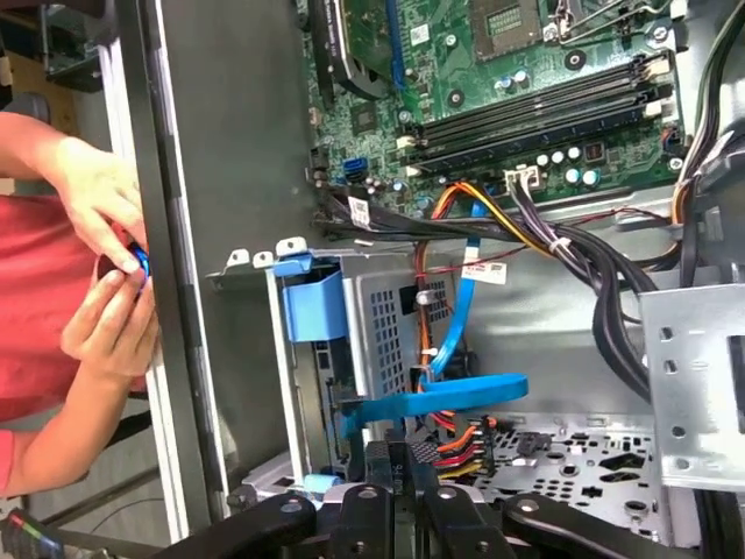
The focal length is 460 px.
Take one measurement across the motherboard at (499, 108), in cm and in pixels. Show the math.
True size ≈ 24.6 cm
Endpoints: (310, 108), (676, 108)
Size in pixels = 676 - 310 = 366 px
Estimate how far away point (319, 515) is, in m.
0.11
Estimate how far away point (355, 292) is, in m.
0.21
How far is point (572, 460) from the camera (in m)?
0.26
